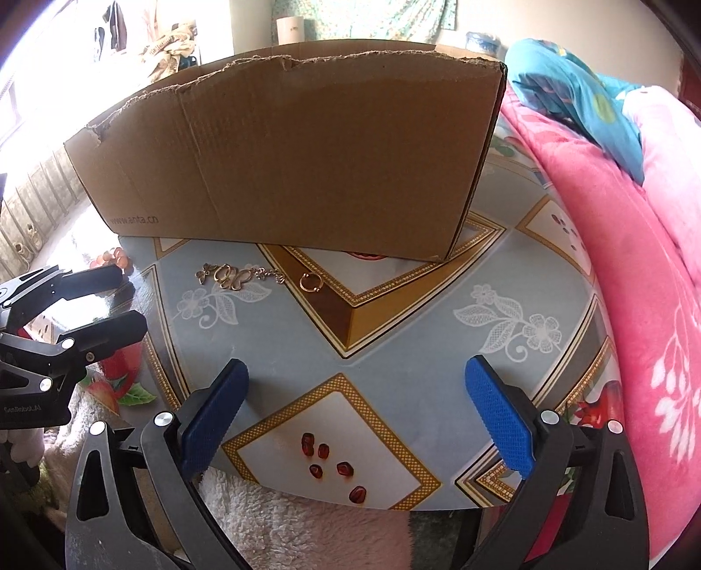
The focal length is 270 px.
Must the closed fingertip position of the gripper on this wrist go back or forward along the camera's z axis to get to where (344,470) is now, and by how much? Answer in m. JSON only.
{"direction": "back", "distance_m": 0.038}

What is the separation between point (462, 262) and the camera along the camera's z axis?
0.148 m

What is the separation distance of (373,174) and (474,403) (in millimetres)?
108

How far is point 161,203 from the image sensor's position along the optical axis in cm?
14.2

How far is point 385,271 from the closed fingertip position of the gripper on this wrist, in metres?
0.053

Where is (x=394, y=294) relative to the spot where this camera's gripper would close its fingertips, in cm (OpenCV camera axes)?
(1.8, -3.4, 1.2)

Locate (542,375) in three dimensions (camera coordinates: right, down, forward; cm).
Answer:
(8.5, 4.0, 9.8)

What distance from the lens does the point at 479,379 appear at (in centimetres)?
9.6

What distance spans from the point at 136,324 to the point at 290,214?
0.341 feet

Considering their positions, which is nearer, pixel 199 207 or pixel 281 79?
pixel 281 79

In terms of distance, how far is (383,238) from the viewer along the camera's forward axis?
14.4 centimetres

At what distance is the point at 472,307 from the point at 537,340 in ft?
0.129

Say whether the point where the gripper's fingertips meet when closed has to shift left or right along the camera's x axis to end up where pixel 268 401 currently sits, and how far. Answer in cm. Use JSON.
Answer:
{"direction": "left", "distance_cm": 4.1}

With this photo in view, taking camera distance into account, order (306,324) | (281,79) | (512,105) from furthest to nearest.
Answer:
(512,105)
(306,324)
(281,79)

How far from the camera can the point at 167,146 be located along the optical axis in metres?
0.106

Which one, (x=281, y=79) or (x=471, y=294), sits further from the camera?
(x=471, y=294)

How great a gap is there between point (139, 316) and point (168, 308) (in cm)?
3.0

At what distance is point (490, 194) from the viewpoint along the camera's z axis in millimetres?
178

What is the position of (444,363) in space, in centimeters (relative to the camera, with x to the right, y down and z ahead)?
(4.0, 3.4, 11.5)

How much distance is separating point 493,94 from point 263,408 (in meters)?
0.159

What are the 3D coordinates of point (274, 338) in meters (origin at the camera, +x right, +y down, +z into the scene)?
(-0.041, 0.024, 0.126)

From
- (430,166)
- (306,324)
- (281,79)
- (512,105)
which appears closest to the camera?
(281,79)

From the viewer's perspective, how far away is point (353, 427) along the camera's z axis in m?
0.102

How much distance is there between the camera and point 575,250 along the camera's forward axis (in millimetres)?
139

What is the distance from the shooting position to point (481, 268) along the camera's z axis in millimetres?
142

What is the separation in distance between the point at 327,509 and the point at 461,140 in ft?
0.520

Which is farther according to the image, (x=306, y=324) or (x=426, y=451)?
(x=306, y=324)
